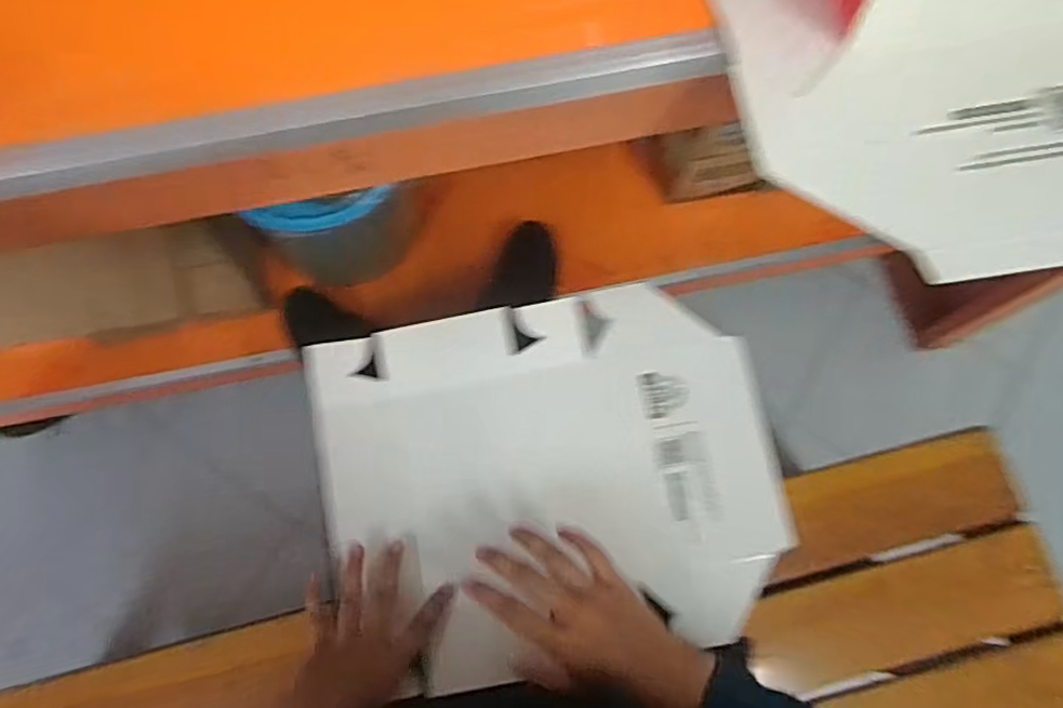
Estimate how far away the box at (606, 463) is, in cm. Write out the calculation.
Endpoints: (327, 531), (775, 451)
True size ≈ 36.0 cm
Size in the image = sqrt((775 - 327)^2 + (531 - 451)^2) = 455 px
Focal length ≈ 680 px
Depth = focal length * true size / size in the image = 680 * 36.0 / 455 = 53.8 cm
